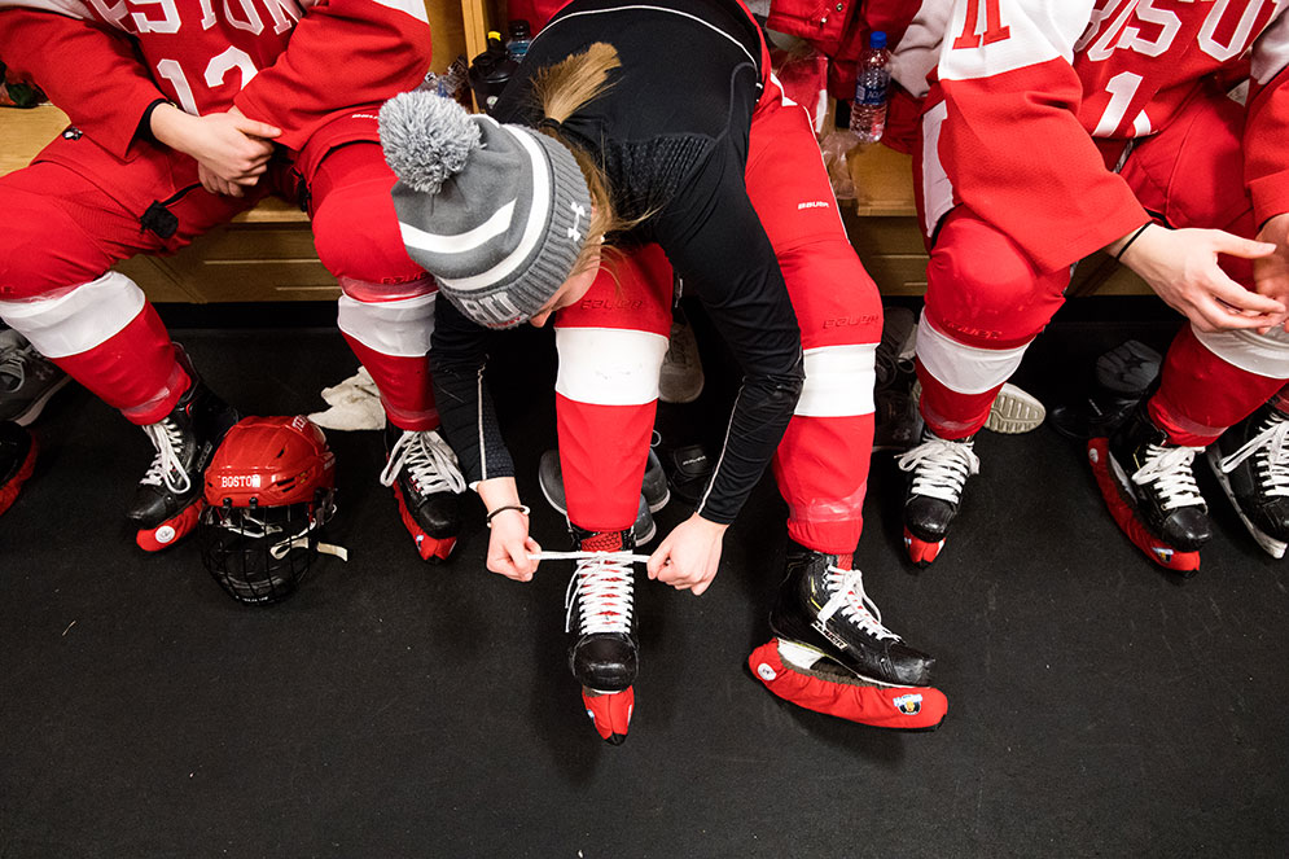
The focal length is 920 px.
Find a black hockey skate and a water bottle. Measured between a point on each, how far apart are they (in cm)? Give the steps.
Black hockey skate: at (604, 631), depth ≈ 119.3 cm
Water bottle: at (872, 90), depth ≈ 144.3 cm
Difference in the image plane ≈ 89.5 cm
Depth difference = 144.3 - 119.3 = 25.0 cm
Straight-line distance = √(difference in the image plane² + depth difference²) = √(89.5² + 25.0²) = 92.9 cm
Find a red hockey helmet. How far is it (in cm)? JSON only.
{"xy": [266, 505], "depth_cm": 134.2}
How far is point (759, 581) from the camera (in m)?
1.392
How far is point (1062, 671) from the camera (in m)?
1.291
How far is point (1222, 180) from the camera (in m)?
1.162
